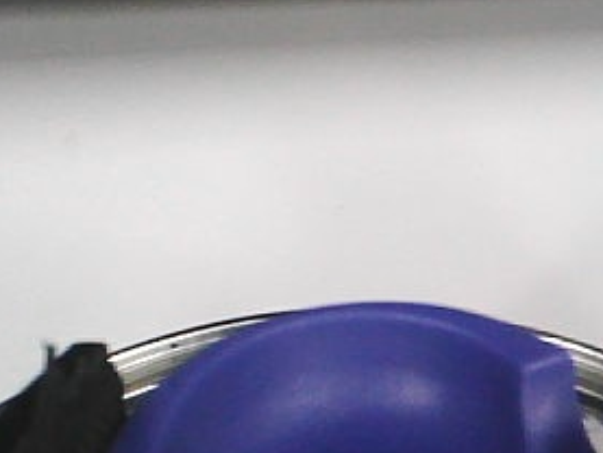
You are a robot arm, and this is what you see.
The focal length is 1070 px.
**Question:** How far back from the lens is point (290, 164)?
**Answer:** 42.1 centimeters

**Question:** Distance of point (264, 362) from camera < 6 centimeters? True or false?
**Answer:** False

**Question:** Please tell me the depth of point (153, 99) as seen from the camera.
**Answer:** 39.9 centimeters

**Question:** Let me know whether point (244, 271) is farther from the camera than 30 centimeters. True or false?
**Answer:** True

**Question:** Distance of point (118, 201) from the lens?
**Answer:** 41.3 centimeters

